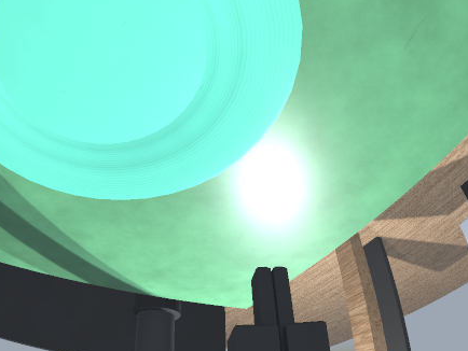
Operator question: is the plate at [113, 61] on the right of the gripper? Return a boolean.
False

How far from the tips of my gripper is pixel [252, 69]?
Around 124 mm.

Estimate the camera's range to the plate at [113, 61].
Around 177 mm.

